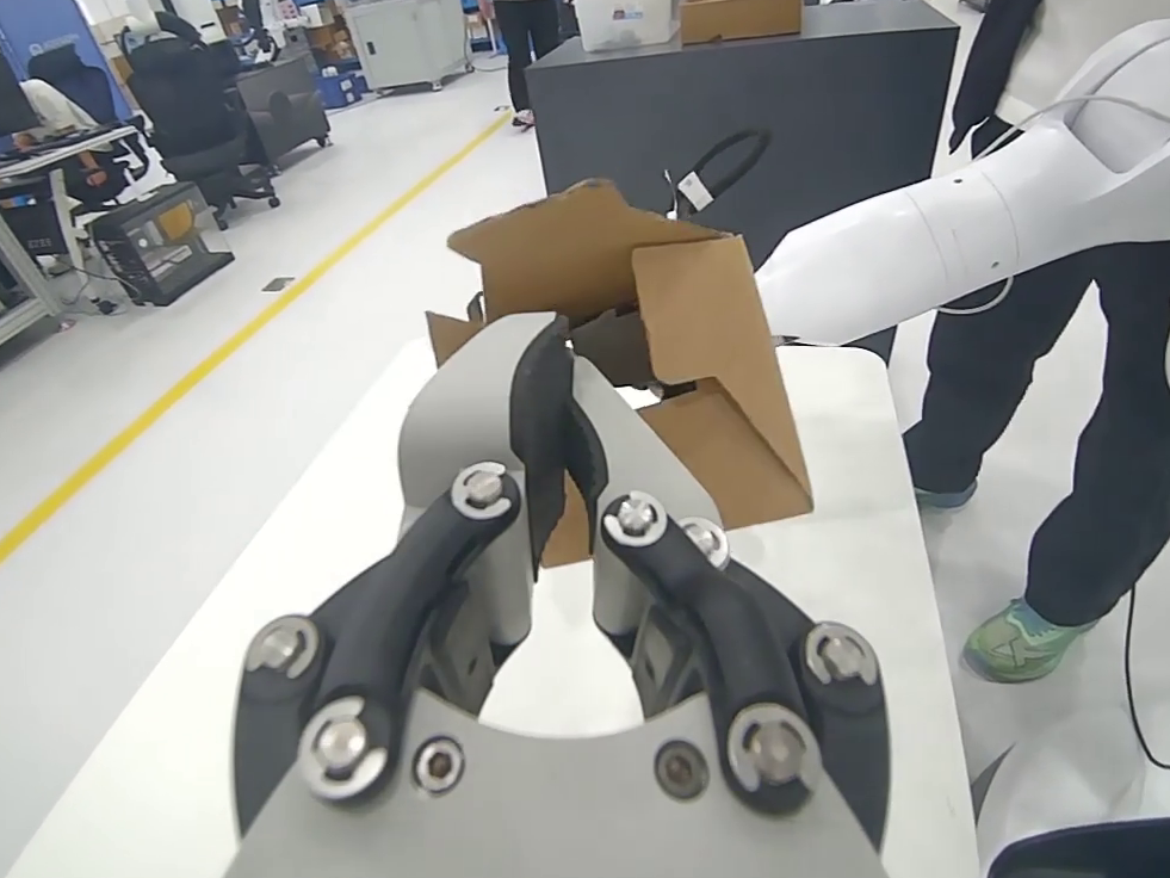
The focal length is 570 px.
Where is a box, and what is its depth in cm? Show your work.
Position in the image: (740, 402)
Edge pixels: (462, 230), (791, 415)
Span in pixels = sqrt((791 - 462)^2 + (415 - 230)^2) = 377 px
Physical span: about 10.2 cm
Depth = focal length * physical span / span in pixels = 570 * 10.2 / 377 = 15.4 cm
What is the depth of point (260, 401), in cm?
188.8
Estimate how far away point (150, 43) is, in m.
3.284
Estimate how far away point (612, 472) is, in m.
0.101
